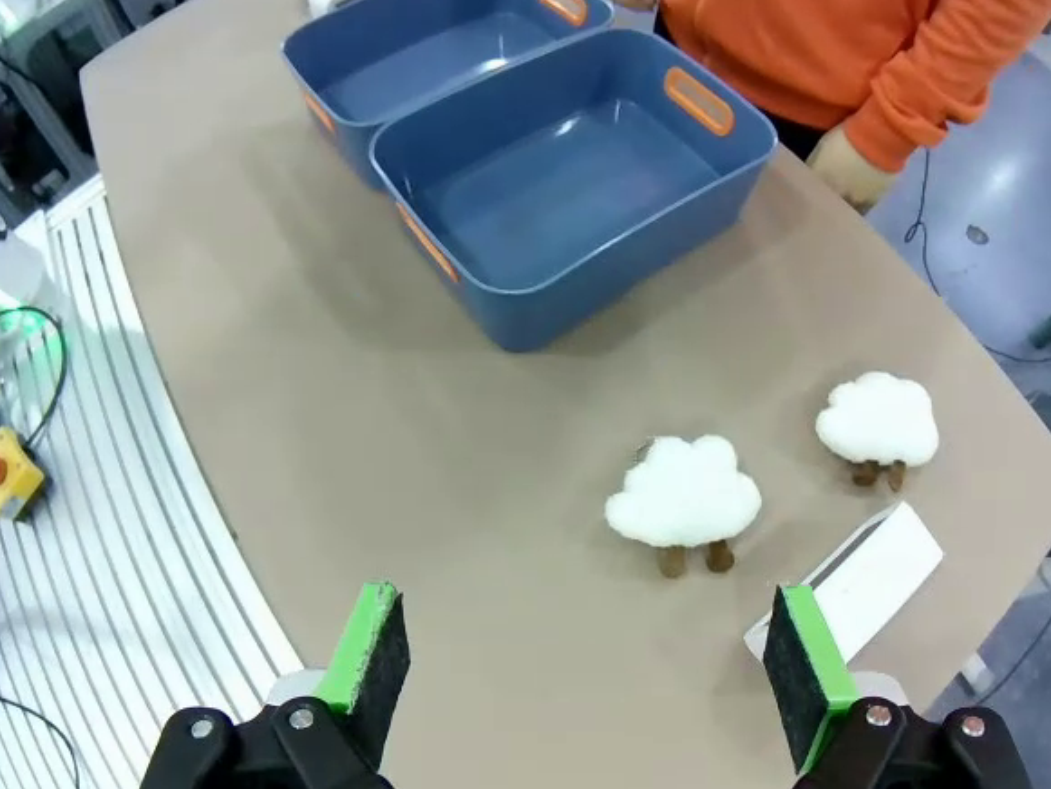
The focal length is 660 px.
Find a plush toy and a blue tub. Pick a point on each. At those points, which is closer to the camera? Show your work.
Plush toy: pixel (684, 498), depth ≈ 42.1 cm
Blue tub: pixel (559, 178), depth ≈ 55.4 cm
Depths: 42.1 < 55.4
Closer: plush toy
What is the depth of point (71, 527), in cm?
57.3
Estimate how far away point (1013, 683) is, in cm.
119.3
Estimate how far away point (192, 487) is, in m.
0.591
